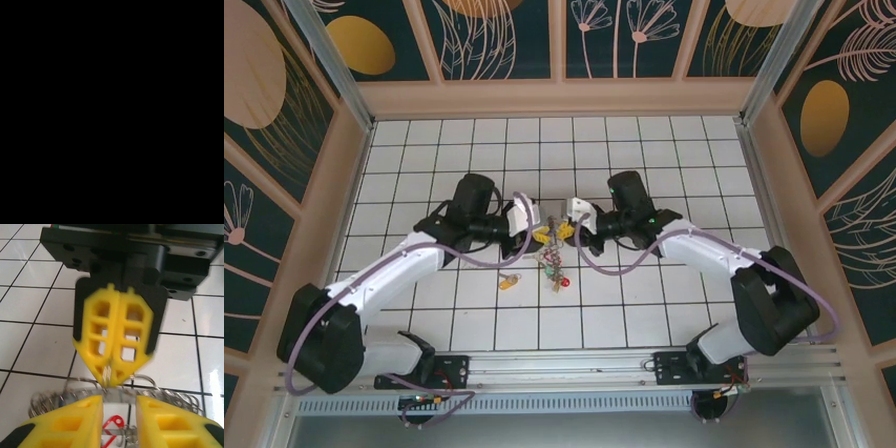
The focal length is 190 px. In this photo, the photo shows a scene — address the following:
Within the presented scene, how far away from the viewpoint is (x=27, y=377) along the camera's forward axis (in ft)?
0.97

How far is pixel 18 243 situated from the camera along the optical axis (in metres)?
0.54

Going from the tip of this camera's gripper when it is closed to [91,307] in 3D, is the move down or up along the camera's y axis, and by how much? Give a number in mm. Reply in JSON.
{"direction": "up", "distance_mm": 51}

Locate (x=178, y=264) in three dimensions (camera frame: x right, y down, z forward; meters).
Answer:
(0.042, -0.046, 0.117)

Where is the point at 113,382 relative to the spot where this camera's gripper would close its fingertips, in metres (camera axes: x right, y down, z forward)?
(-0.003, -0.005, 0.022)

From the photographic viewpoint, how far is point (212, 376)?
26.8 centimetres

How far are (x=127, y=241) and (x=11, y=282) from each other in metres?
0.43

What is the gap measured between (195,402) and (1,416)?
275mm

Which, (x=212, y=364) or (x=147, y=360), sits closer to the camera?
(x=147, y=360)

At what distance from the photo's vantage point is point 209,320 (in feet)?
1.07

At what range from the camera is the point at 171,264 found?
118mm

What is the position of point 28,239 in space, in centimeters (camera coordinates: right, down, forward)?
(-24.4, -28.2, 54.4)

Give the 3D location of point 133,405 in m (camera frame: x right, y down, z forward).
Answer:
(0.030, 0.097, 0.256)

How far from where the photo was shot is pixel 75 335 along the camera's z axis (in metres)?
0.11

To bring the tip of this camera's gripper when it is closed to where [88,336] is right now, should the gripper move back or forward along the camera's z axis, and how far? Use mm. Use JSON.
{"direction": "forward", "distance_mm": 17}

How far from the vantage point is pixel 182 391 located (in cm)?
26.1

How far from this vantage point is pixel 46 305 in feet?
1.26

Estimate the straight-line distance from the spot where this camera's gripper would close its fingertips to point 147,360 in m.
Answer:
0.03

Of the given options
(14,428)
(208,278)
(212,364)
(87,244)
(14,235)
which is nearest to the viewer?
(87,244)

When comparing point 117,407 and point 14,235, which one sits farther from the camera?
point 14,235

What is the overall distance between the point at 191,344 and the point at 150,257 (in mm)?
241

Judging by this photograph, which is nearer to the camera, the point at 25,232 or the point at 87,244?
the point at 87,244

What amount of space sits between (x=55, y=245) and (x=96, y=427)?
97 mm

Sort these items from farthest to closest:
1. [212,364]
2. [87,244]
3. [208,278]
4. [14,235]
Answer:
[14,235]
[208,278]
[212,364]
[87,244]

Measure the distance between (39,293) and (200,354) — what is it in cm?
34.4

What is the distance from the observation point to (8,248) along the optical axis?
1.723 ft

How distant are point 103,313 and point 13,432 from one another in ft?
0.26
